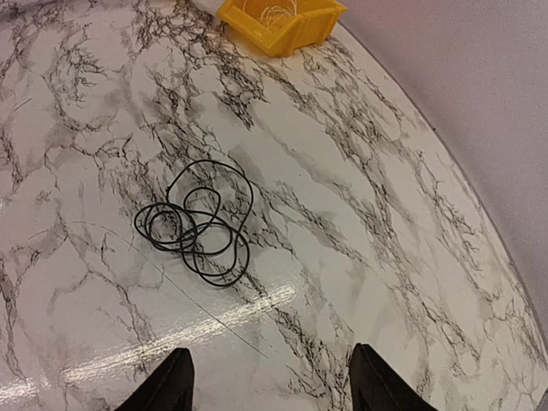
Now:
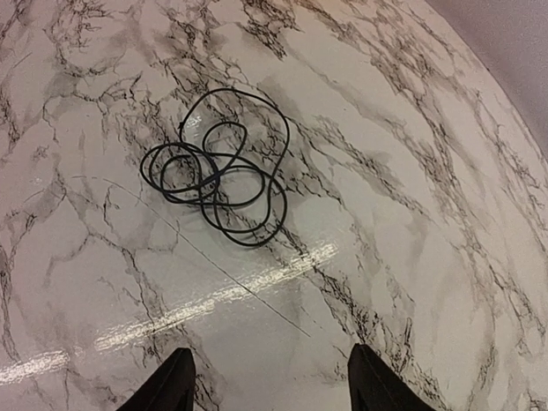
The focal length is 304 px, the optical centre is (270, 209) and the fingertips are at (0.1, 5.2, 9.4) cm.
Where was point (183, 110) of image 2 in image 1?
[167, 172]
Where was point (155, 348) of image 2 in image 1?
[144, 366]
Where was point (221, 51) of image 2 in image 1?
[199, 119]
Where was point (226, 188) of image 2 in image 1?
[201, 240]
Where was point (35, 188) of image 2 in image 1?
[39, 228]
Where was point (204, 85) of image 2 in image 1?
[185, 150]
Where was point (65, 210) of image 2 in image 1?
[67, 249]
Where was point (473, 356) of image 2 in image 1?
[408, 377]
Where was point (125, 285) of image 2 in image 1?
[119, 314]
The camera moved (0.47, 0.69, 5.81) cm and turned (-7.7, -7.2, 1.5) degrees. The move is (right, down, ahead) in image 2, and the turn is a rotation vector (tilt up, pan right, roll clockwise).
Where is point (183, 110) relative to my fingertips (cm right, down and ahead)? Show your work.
In image 1: (167, 172)
Lens distortion: too large to triangulate
Depth by eye ≈ 23.4 cm
Right of the camera ≈ -7.1 cm
Down from the camera ≈ -8.1 cm
From the fingertips = (right, down, depth) − fingertips = (-7.1, -8.1, 23.4) − (0.1, 5.2, 9.4) = (-7.2, -13.3, 14.0) cm
If I closed now, would that point be between the fingertips? no
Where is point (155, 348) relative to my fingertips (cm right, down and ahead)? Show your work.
In image 1: (144, 366)
Lens distortion: too large to triangulate
Depth by eye ≈ 17.4 cm
Right of the camera ≈ -7.5 cm
Down from the camera ≈ 9.0 cm
From the fingertips = (right, down, depth) − fingertips = (-7.5, 9.0, 17.4) − (0.1, 5.2, 9.4) = (-7.6, 3.8, 8.0) cm
If I closed now, would that point be between the fingertips? no
